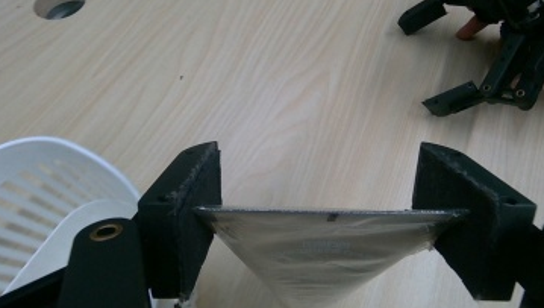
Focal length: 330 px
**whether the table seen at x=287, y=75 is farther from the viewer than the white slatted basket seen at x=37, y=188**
Yes

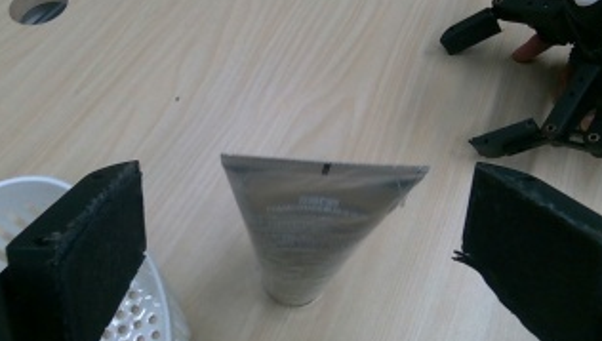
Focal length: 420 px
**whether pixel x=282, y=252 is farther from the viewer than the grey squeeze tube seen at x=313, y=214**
Yes

